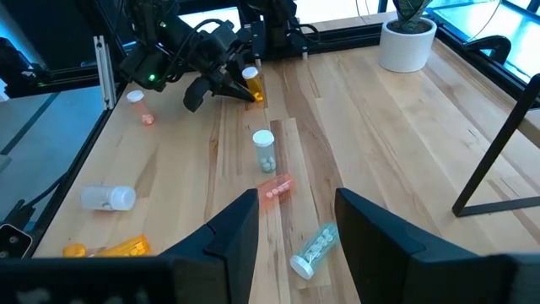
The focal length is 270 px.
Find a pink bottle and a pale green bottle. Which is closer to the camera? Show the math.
Pink bottle: pixel (274, 188), depth: about 36.3 cm
Pale green bottle: pixel (312, 248), depth: about 29.0 cm
Comparison: 29.0 < 36.3
Answer: pale green bottle
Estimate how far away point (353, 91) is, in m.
0.512
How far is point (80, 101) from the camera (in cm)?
59.3
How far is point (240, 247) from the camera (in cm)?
7.1
